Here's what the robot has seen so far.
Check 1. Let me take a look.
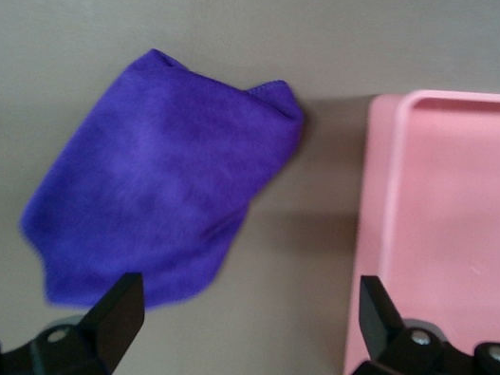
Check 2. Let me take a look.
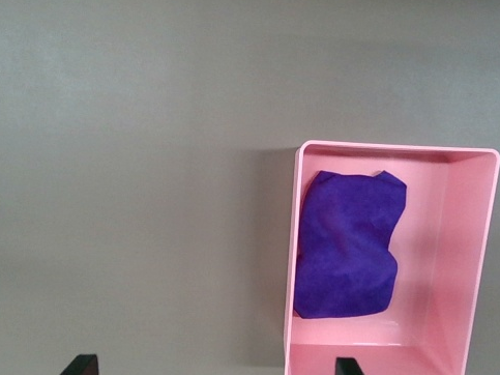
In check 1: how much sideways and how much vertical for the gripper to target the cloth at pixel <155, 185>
9.1 centimeters left, then 1.3 centimeters up
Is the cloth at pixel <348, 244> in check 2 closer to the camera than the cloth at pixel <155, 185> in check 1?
no
